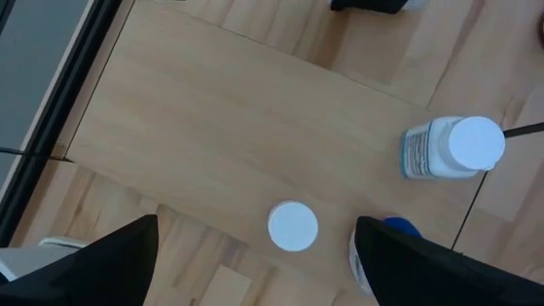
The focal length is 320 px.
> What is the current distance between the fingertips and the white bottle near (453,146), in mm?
196 millimetres
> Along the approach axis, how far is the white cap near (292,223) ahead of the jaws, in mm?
120 millimetres
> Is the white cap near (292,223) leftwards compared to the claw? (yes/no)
no
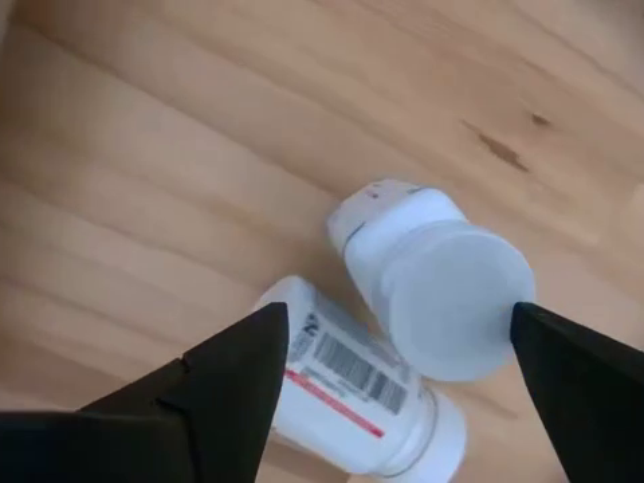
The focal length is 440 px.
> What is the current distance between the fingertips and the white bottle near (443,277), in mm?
14 millimetres
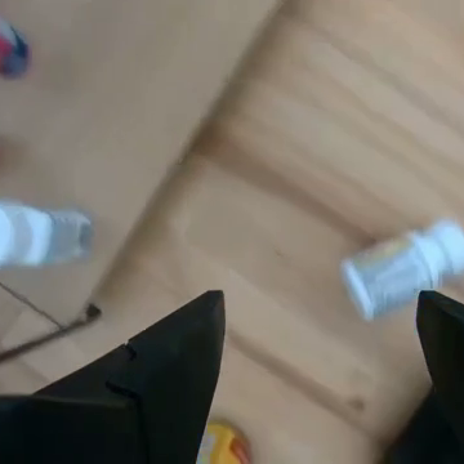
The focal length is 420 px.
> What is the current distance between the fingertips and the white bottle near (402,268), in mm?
218 millimetres
